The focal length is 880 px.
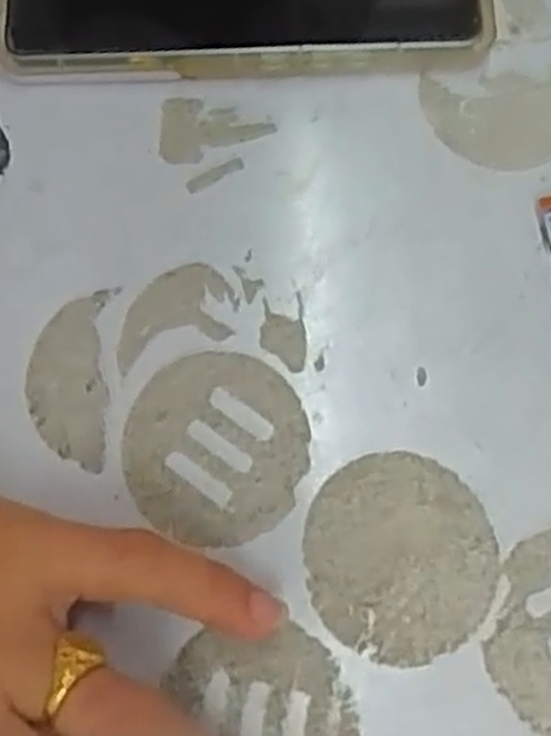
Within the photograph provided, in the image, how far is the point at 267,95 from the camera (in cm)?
28.3

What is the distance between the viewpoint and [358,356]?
10.79 inches

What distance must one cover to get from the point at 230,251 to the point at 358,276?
4.1cm

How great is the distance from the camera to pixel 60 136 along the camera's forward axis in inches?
11.21

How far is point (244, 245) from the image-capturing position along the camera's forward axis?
0.277 metres

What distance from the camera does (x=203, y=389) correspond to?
272mm

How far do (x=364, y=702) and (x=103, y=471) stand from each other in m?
0.095

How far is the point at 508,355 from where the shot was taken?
274 millimetres

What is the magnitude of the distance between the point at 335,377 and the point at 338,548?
0.158 feet

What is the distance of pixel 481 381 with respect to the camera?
0.895 ft

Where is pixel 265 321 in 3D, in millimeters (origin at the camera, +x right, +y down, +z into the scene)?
(-3, -16, 275)

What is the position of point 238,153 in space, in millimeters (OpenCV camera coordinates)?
(-12, -71, 281)

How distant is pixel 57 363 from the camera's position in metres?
0.272

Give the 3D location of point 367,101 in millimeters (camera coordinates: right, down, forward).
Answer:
(31, -89, 285)

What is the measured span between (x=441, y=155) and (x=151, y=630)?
168 mm

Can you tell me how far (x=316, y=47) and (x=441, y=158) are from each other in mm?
55

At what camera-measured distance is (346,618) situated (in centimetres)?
26.4

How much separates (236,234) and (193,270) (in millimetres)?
18
